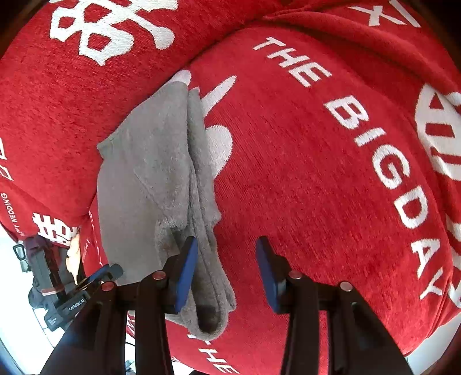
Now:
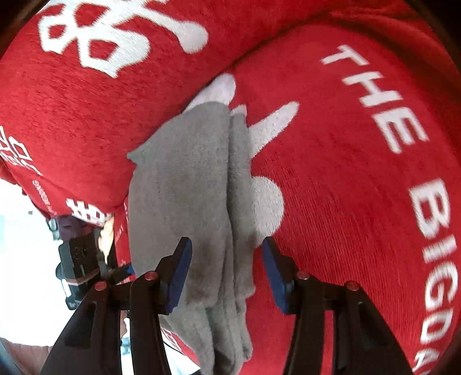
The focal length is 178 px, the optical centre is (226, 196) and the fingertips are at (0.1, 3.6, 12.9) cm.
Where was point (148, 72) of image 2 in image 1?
[128, 64]
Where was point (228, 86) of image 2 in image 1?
[185, 77]
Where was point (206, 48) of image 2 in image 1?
[172, 47]
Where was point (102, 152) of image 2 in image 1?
[76, 142]
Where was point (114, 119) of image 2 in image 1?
[93, 105]
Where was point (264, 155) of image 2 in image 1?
[213, 112]
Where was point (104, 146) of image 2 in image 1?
[79, 135]
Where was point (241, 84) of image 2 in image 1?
[195, 74]
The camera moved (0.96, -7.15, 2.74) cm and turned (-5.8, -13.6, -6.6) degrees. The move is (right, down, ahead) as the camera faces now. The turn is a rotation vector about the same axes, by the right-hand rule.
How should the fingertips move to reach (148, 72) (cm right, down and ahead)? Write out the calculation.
In image 1: (128, 64)
Lens distortion: too large to triangulate
Estimated depth: about 12.9 cm
Right of the camera: about -7.5 cm
Down from the camera: about -12.0 cm
From the fingertips = (right, down, depth) - fingertips = (-7.5, -12.0, 12.9) - (0.1, 3.6, 12.9) = (-7.6, -15.6, 0.0) cm
If I closed now, would that point be between the fingertips? no
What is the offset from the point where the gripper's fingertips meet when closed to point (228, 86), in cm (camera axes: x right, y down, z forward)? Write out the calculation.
In image 1: (185, 77)
Lens distortion: too large to triangulate
Estimated depth: about 15.3 cm
Right of the camera: about 0.1 cm
Down from the camera: about -10.9 cm
From the fingertips = (right, down, depth) - fingertips = (0.1, -10.9, 15.3) - (0.1, 3.6, 12.9) = (0.0, -14.5, 2.4) cm
If I closed now, would that point be between the fingertips? no
